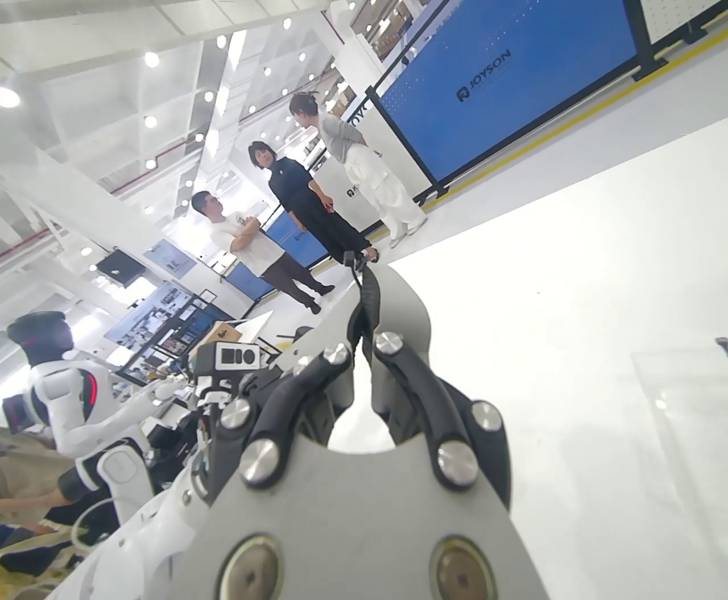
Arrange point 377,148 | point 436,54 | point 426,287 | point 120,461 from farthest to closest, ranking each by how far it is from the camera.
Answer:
1. point 377,148
2. point 436,54
3. point 120,461
4. point 426,287

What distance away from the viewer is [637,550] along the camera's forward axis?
0.158 meters

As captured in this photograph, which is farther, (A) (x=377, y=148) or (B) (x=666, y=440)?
(A) (x=377, y=148)

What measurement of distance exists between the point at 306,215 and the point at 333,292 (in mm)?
839

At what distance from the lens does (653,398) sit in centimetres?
20.1

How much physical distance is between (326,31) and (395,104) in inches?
115.86

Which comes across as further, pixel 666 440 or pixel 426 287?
pixel 426 287

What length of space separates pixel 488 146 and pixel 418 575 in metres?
2.629

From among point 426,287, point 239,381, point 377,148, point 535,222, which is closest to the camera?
point 239,381

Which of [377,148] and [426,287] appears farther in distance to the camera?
[377,148]

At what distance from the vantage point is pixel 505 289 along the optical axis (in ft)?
1.221

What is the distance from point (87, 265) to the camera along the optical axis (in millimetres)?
3884

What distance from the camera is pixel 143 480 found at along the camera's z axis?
4.265 feet

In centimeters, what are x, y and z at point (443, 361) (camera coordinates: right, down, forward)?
(10.5, 10.6, 36.7)

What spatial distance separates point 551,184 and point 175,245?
16.765ft

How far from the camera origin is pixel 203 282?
4.393 meters

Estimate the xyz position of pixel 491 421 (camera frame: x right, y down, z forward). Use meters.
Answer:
(0.032, 0.036, 0.069)

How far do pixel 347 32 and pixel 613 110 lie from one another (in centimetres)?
390.5

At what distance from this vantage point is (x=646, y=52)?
1486 millimetres

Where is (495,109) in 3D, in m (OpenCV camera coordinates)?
(0.950, -1.346, 1.960)

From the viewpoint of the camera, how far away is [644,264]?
0.267m

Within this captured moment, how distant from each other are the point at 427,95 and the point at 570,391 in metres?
2.426

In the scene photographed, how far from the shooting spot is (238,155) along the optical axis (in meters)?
4.736
